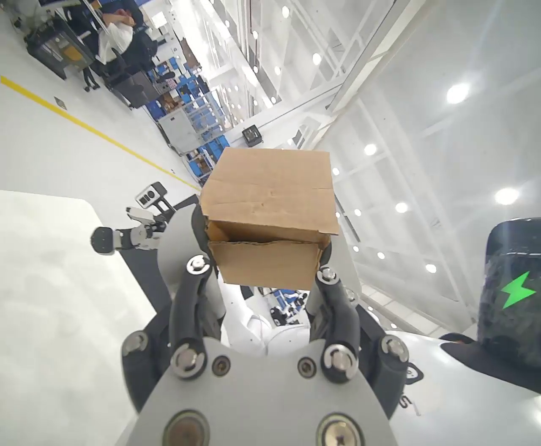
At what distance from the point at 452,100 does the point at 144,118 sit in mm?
6830

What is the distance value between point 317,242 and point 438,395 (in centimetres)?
27.0

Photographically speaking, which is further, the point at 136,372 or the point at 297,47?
the point at 297,47

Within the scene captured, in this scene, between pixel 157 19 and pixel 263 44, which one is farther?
pixel 263 44

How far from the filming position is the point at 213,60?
6797mm

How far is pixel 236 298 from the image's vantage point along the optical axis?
0.553 meters

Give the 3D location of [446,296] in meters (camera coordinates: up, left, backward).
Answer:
(-2.124, -5.453, -5.725)

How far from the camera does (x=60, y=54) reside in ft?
6.203

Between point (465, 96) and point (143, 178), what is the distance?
5.998 m

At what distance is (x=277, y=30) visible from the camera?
5.961 metres

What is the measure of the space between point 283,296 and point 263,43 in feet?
28.861

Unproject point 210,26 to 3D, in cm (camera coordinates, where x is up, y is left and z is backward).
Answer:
(649.1, 175.7, -617.6)

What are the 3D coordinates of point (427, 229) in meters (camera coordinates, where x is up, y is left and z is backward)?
(-0.088, -4.428, -5.284)

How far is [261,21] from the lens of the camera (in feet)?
19.479

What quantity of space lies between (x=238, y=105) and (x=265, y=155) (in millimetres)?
8926

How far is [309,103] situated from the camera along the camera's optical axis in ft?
20.289

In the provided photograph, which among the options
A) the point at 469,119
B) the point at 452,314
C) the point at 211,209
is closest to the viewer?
the point at 211,209

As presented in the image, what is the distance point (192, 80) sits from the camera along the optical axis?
590.0 cm

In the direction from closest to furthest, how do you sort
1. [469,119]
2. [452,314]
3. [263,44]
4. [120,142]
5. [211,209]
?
1. [211,209]
2. [120,142]
3. [469,119]
4. [452,314]
5. [263,44]

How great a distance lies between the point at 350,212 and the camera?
7.833m

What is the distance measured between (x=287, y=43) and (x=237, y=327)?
8.050m

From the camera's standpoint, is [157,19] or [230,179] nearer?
[230,179]

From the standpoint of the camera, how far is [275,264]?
126 mm
